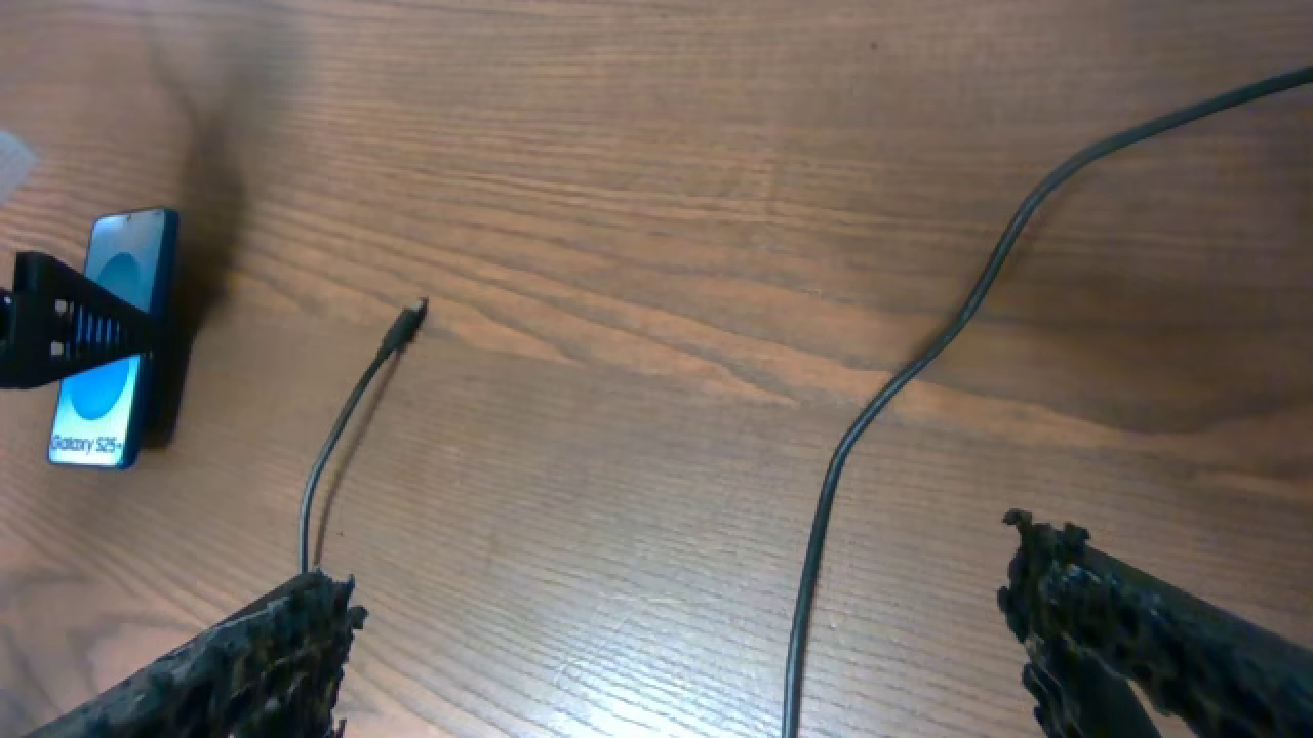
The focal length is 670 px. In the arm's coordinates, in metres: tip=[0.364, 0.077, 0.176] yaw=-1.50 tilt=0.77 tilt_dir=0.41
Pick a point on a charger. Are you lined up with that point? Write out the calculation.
Charger: pixel (831, 478)
Where the gripper would land, going straight down: (794, 579)
Gap right in the image ≈ 0.017 m
Gap up in the image ≈ 0.039 m
Image right, in the arm's axes = (cos(yaw), sin(yaw)) = (cos(-1.50), sin(-1.50)) = (0.071, -0.997)
Image up, in the arm's axes = (-sin(yaw), cos(yaw)) = (0.997, 0.071)
Move = gap right * image right + gap up * image up = 0.017 * (0.071, -0.997) + 0.039 * (0.997, 0.071) = (0.040, -0.014) m
Goal = tip + move = (0.364, 0.077) + (0.040, -0.014) = (0.404, 0.063) m
Distance to move = sqrt(0.040^2 + (-0.014)^2) = 0.042 m
Lined up (within 0.02 m)? 0.042 >= 0.02, so no
